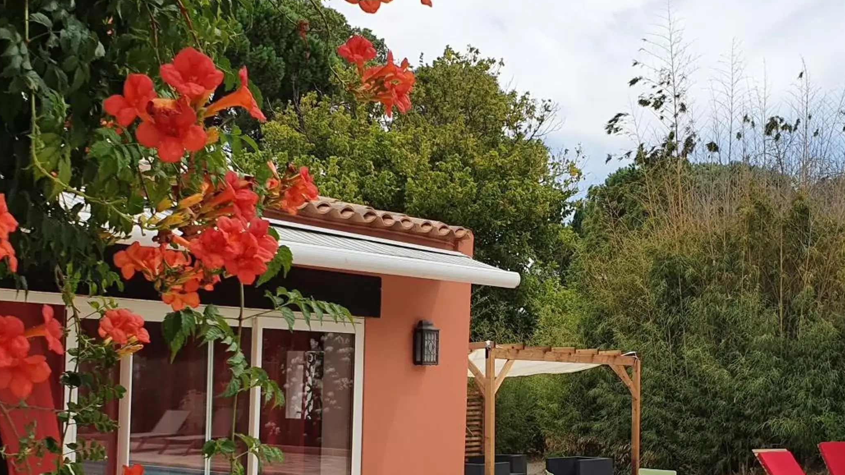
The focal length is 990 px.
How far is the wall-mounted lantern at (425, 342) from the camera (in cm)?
770.7
